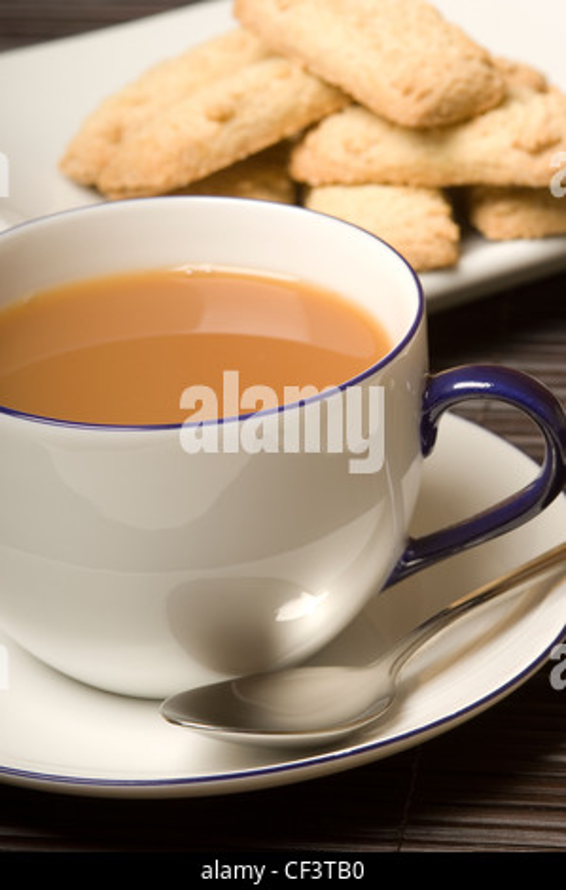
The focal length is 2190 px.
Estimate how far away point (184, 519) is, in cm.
41.7
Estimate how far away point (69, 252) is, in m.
0.47
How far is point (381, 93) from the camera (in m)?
0.57
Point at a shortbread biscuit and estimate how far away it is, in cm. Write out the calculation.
Location: (218, 127)
Endpoints: (97, 184), (322, 82)
Span in the image = √((322 - 97)² + (184 - 82)²) = 247 px
True span ≈ 6.6 cm
Distance from the camera = focal length · true span / span in the image = 2190 · 6.6 / 247 = 58.5 cm
